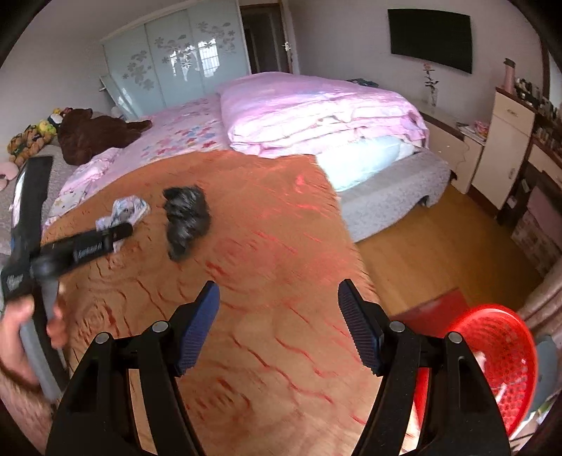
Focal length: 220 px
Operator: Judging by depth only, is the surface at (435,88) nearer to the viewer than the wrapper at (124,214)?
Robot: No.
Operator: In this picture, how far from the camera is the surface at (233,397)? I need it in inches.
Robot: Somewhere near 4.2 inches.
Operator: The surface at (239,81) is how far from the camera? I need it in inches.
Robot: Around 57.5 inches.
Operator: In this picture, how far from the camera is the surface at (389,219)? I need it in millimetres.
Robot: 875 millimetres or so.
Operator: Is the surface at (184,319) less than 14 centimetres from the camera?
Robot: Yes.
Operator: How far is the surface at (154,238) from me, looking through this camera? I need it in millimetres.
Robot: Roughly 218 millimetres from the viewpoint.
